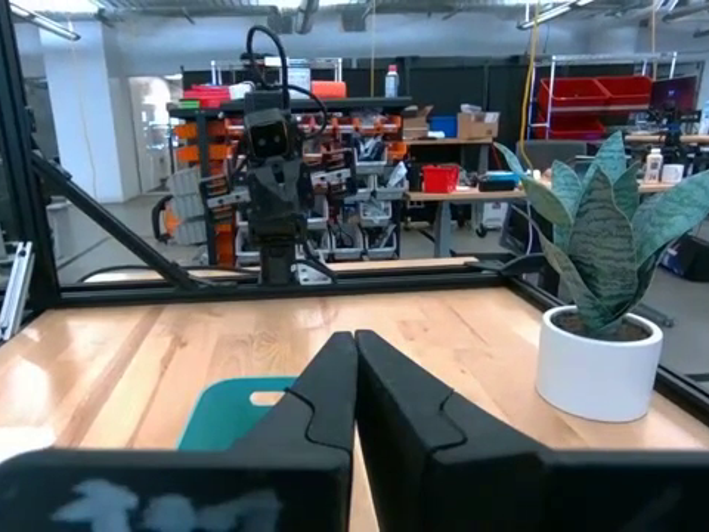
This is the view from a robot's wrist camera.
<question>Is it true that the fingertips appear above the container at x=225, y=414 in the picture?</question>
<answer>Yes</answer>
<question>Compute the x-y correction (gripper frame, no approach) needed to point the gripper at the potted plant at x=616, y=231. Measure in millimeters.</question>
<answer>225 millimeters right and 45 millimeters down</answer>
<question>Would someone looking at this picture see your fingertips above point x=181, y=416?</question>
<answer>Yes</answer>
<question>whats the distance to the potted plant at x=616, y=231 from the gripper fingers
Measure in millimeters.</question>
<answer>~341 millimeters</answer>
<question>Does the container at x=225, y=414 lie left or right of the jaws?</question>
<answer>Left</answer>
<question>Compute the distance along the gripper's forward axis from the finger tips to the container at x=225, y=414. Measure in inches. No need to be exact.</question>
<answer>~9 inches</answer>
